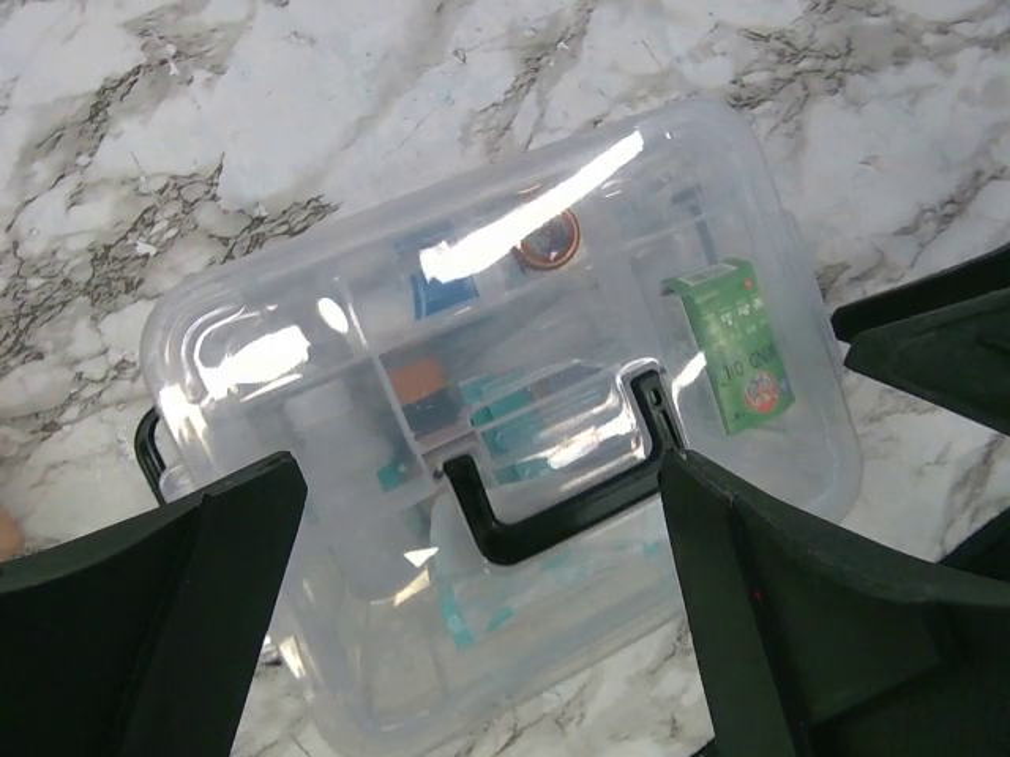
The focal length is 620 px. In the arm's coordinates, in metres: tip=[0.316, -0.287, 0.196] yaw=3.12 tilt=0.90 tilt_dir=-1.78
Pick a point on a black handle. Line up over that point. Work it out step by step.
Black handle: at (548, 516)
Where the gripper would land: (452, 445)
Gap right in the picture ≈ 0.031 m
Gap up in the picture ≈ -0.024 m
Picture right, in the arm's axes = (cos(yaw), sin(yaw)) = (cos(3.12), sin(3.12)) = (-1.000, 0.022)
Picture up, in the arm's axes = (-sin(yaw), cos(yaw)) = (-0.022, -1.000)
Move = gap right × picture right + gap up × picture up = 0.031 × (-1.000, 0.022) + (-0.024) × (-0.022, -1.000) = (-0.030, 0.025) m
Target = tip + move = (0.316, -0.287) + (-0.030, 0.025) = (0.286, -0.262) m
Length of the move = √((-0.030)² + 0.025²) = 0.039 m
Lined up to begin with (within 0.02 m)? 0.039 ≥ 0.02, so no
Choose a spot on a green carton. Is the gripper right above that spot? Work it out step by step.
Green carton: at (734, 346)
Where the gripper would land: (452, 445)
Gap right in the picture ≈ 0.102 m
Gap up in the picture ≈ 0.032 m
Picture right, in the arm's axes = (cos(yaw), sin(yaw)) = (cos(3.12), sin(3.12)) = (-1.000, 0.022)
Picture up, in the arm's axes = (-sin(yaw), cos(yaw)) = (-0.022, -1.000)
Move = gap right × picture right + gap up × picture up = 0.102 × (-1.000, 0.022) + 0.032 × (-0.022, -1.000) = (-0.103, -0.030) m
Target = tip + move = (0.316, -0.287) + (-0.103, -0.030) = (0.213, -0.317) m
Length of the move = √((-0.103)² + (-0.030)²) = 0.107 m
Lined up (within 0.02 m)? 0.107 ≥ 0.02, so no
